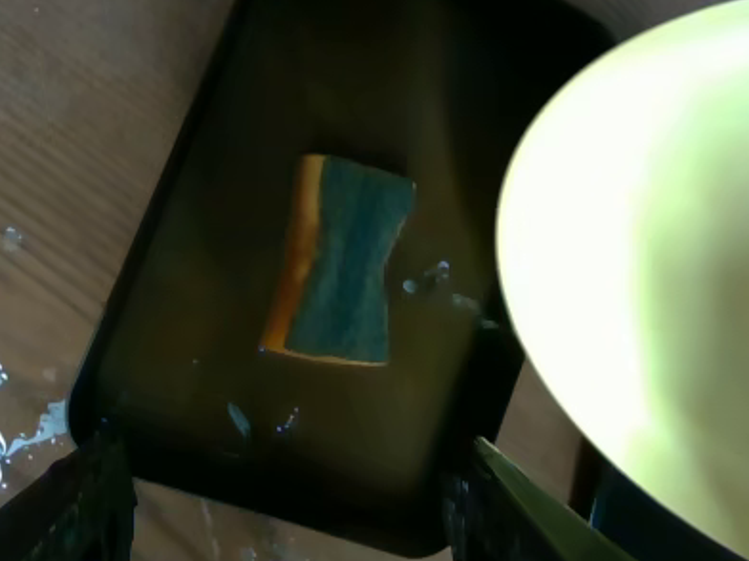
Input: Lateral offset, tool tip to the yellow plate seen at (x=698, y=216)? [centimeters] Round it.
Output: 13 cm to the right to line up with the yellow plate seen at (x=698, y=216).
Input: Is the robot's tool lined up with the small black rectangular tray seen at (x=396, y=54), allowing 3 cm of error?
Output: no
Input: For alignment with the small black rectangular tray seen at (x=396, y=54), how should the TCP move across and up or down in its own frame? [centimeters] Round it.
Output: The in-plane displacement from the gripper axis to the small black rectangular tray seen at (x=396, y=54) amounts to 5 cm to the right and 2 cm up.
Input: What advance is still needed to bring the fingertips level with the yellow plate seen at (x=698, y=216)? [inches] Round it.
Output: Around 4 in forward.
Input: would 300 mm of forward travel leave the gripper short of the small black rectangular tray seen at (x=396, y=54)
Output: no
